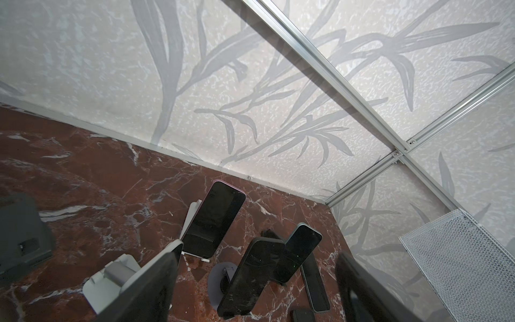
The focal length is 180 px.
Prompt: How far should the hand move laterally to line up with the black phone seen at x=304, y=238? Measure in millimetres.
Response: Right: 110 millimeters

Prompt: Forward distance along the tool axis, fingertips to the black phone seen at x=304, y=238? Measure in millimetres.
Response: 223 millimeters

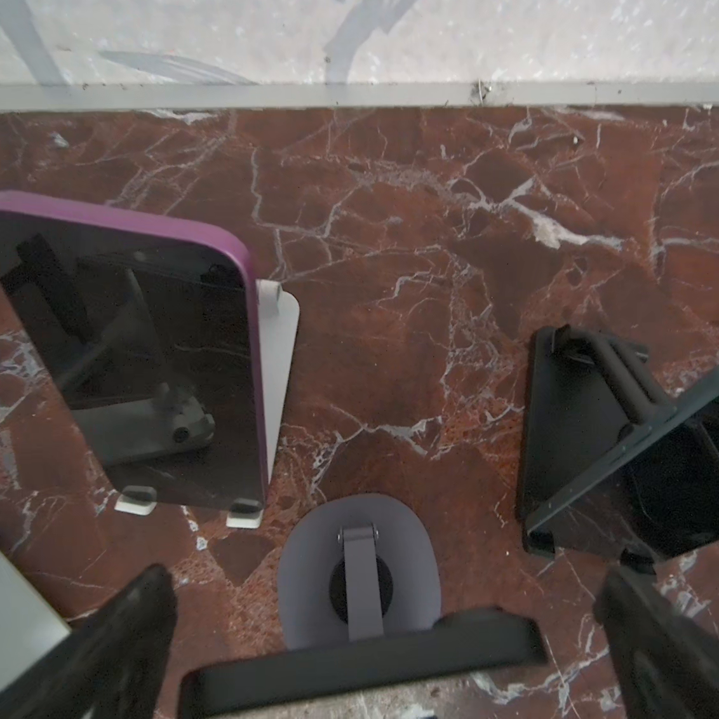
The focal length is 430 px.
Prompt: How far should the hand move laterally to line up with the purple-edged phone seen at x=128, y=288? Measure in millimetres.
Response: Left: 68 millimeters

Prompt: Forward distance along the tool axis, fingertips to the purple-edged phone seen at x=128, y=288? Measure in millimetres.
Response: 51 millimeters

